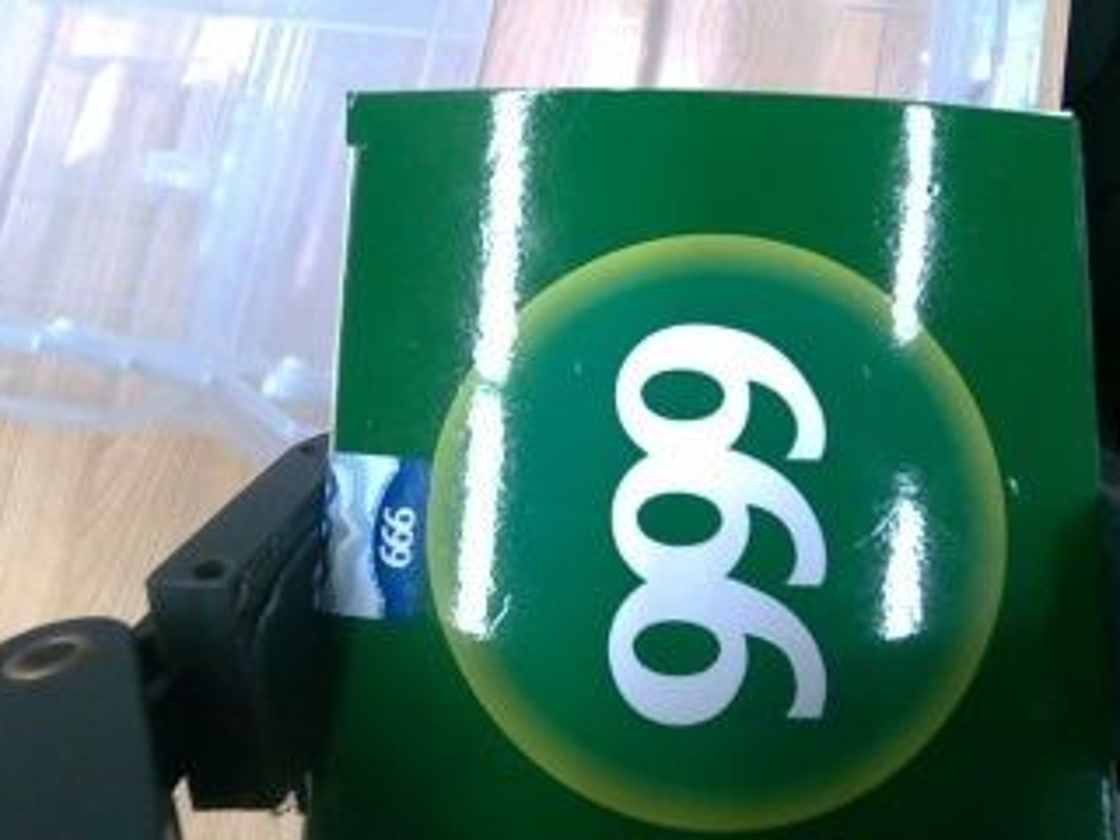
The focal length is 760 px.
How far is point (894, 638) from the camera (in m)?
0.072
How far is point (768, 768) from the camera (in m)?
0.071
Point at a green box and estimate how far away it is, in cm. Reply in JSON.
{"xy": [712, 596], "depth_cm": 7.2}
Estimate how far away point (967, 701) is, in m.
0.072
